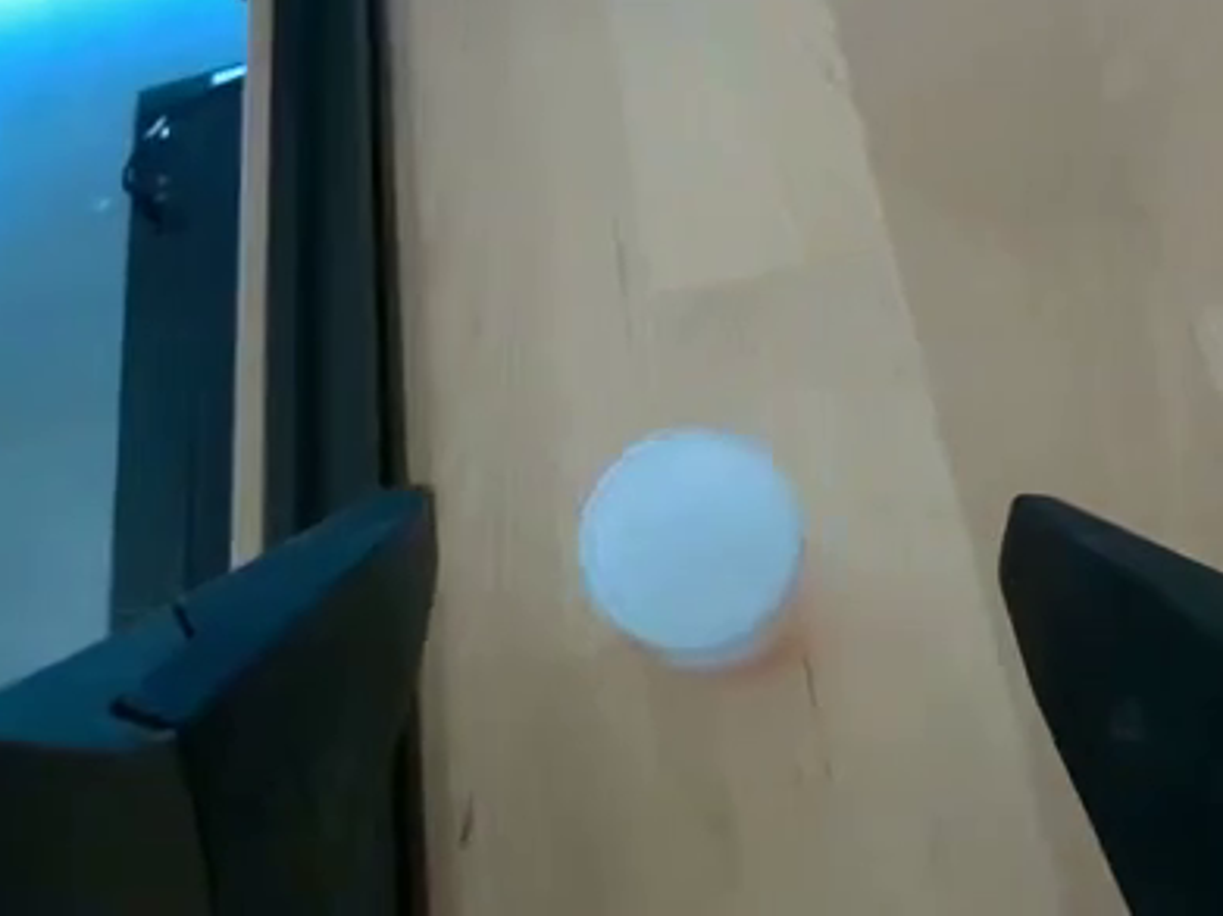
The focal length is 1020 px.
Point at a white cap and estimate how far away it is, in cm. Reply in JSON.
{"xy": [695, 542], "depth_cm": 11.7}
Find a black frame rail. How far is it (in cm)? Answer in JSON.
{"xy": [317, 261], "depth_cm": 19.4}
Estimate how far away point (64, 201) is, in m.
1.344
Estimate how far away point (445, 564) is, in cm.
18.5
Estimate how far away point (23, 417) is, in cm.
122.8
